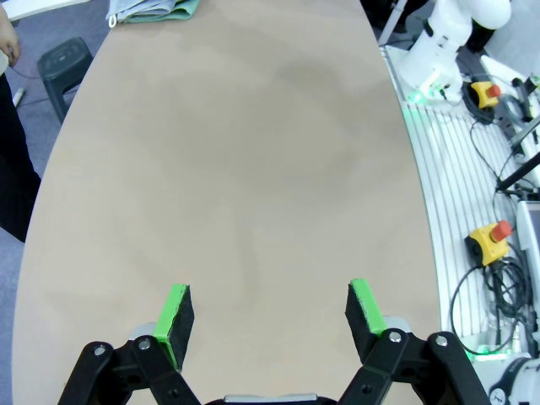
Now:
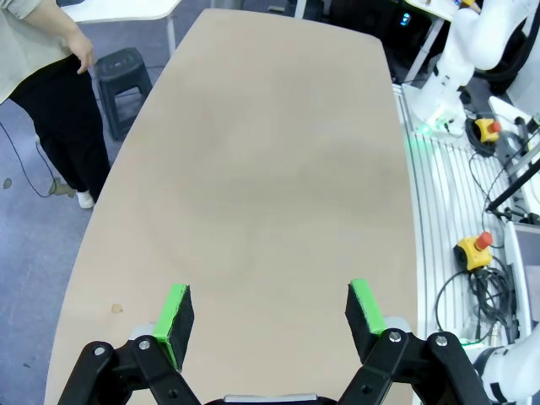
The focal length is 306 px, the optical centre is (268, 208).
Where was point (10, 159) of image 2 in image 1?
out of view
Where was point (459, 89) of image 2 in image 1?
[458, 50]
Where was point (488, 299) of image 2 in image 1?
[505, 292]
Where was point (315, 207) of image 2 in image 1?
[302, 225]
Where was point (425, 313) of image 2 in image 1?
[440, 319]
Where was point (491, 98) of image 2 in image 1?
[483, 57]
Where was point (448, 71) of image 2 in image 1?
[446, 30]
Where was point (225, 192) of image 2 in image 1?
[178, 218]
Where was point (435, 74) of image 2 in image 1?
[429, 35]
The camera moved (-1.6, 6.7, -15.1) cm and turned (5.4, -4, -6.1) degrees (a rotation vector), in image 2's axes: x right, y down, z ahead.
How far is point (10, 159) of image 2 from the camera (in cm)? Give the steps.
Same point in image 1: out of view, so can't triangulate
Depth ≈ 150.3 cm
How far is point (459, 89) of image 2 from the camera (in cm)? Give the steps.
Same point in image 1: (458, 50)
Lens distortion: too large to triangulate
Depth ≈ 76.9 cm
